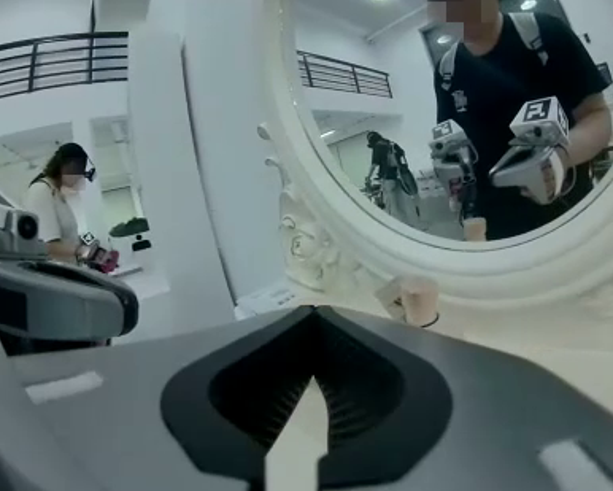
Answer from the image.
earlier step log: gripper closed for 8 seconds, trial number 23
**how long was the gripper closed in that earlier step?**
8 seconds

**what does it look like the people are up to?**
they seem to be using hand-held grippers to handle small items, though the exact task isn't clear.

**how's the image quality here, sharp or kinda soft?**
it's a bit soft and grainy, with fisheye-style distortion.

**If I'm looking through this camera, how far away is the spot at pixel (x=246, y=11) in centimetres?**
36.2 cm

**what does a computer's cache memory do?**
it keeps often-used data close to the processor so it can be fetched faster.

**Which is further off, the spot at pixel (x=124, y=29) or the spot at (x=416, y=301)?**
the spot at pixel (x=124, y=29)

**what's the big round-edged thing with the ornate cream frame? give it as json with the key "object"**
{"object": "mirror"}

